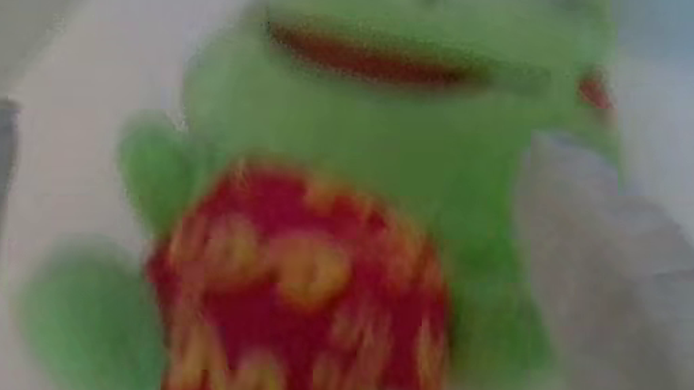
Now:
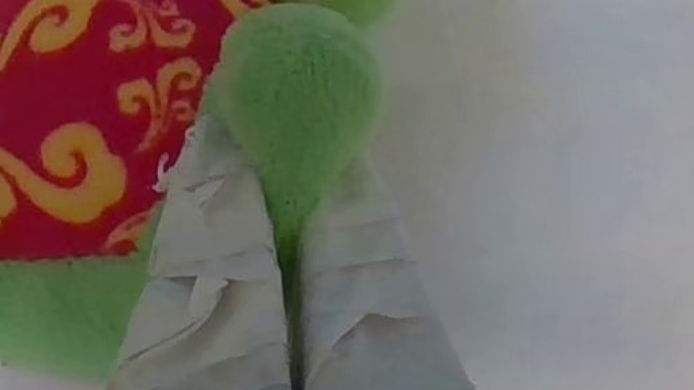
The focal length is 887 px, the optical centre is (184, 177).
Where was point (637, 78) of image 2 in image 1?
out of view
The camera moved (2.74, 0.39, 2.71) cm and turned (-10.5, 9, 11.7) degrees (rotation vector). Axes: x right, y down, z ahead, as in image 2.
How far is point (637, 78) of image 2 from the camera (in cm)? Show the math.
Same point in image 1: out of view, so can't triangulate
Depth ≈ 21.7 cm
